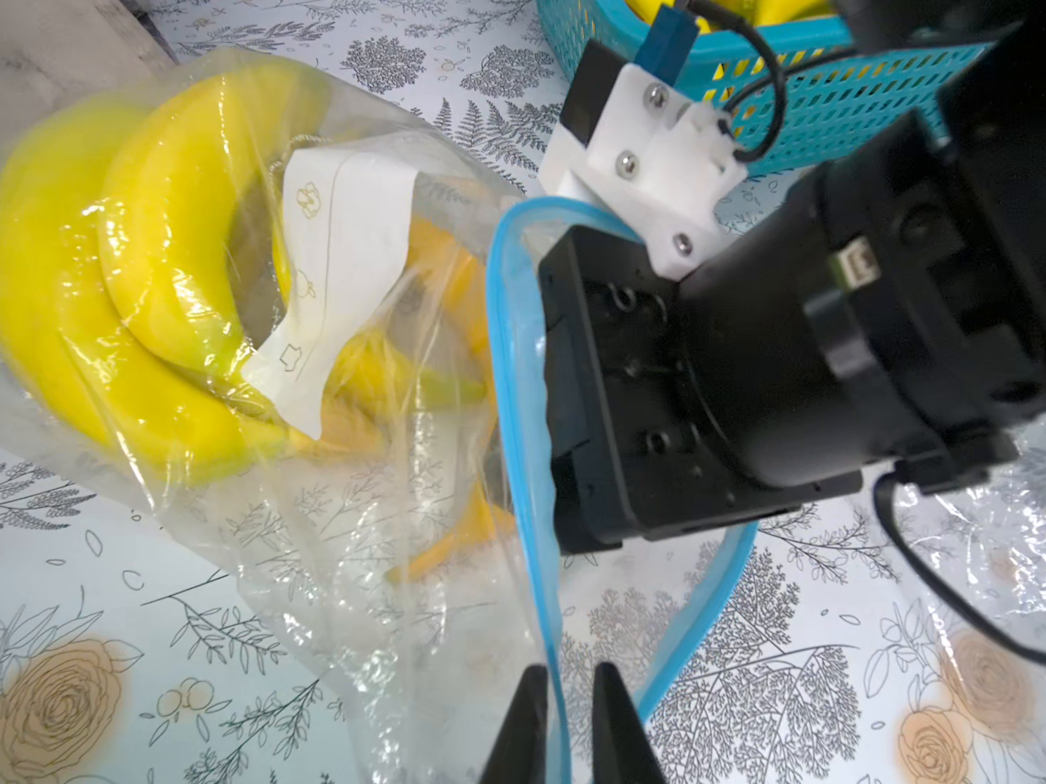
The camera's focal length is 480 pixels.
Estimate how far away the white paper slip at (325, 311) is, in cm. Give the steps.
Real size ≈ 9.0 cm
Edges: (301, 430), (359, 150)
Apparent size = √((359 − 301)² + (430 − 150)²) = 286 px
Depth = focal length × real size / apparent size = 480 × 9.0 / 286 = 15.1 cm
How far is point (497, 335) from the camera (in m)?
0.101
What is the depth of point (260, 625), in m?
0.188
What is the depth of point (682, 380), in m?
0.110
